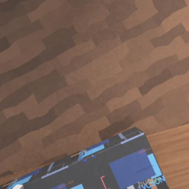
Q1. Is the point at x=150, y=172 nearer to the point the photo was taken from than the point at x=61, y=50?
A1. Yes

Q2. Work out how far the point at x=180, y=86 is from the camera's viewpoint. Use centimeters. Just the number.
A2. 15.7

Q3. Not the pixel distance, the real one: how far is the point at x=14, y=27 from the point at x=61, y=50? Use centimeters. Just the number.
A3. 4.3

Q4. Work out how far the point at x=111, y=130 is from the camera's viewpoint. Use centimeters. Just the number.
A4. 15.6

